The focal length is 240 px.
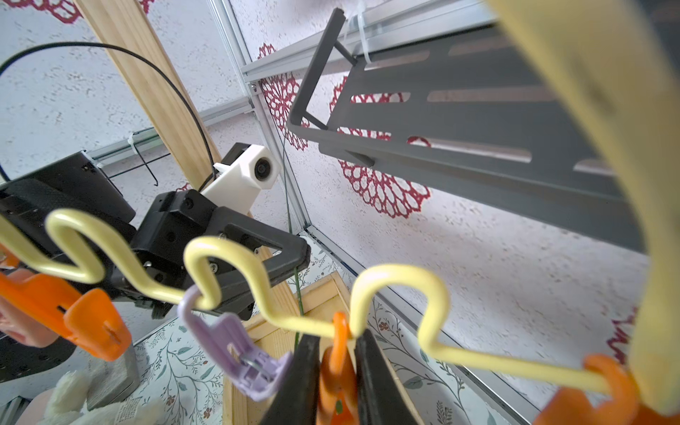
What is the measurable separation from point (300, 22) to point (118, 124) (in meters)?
0.43

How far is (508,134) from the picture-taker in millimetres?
122

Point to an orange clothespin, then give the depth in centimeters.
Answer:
(336, 372), 7.2 centimeters

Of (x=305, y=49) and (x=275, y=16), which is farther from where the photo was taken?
(x=275, y=16)

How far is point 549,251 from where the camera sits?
0.22 meters

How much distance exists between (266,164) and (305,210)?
52.9cm

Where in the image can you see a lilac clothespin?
(234,349)

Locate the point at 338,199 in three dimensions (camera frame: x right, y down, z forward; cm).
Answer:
(0.2, -1.8, 53.2)

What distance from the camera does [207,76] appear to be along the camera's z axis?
54.2 centimetres

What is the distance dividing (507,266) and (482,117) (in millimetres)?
198

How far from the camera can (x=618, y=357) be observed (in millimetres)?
215

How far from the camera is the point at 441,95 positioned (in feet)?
0.52

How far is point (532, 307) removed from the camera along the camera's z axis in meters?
0.26

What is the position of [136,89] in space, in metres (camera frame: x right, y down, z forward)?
(-0.206, -0.114, 0.243)

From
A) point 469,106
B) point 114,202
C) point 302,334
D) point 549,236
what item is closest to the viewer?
point 302,334

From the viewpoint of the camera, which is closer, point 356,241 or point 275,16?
point 275,16

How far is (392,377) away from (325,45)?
0.24 m

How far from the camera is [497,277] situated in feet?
0.92

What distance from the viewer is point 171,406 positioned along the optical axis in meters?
0.42
